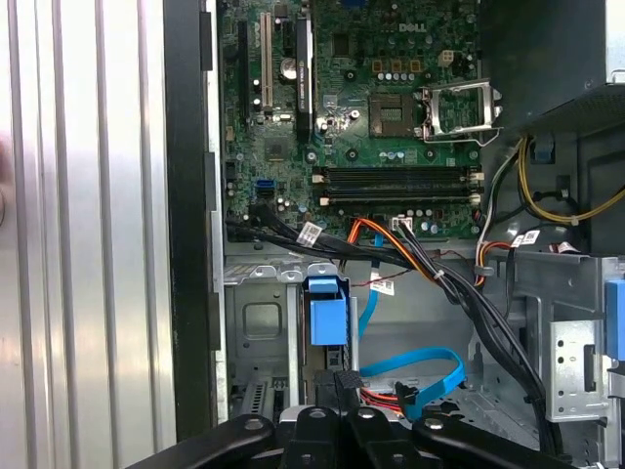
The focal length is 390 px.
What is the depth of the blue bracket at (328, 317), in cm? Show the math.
True size ≈ 4.0 cm
Opposite edges: (327, 276), (329, 345)
Size in the image = sqrt((329 - 327)^2 + (345 - 276)^2) = 69 px
Depth = focal length * true size / size in the image = 390 * 4.0 / 69 = 22.6 cm
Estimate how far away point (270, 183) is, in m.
0.355
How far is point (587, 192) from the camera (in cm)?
37.6
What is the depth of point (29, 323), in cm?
37.1
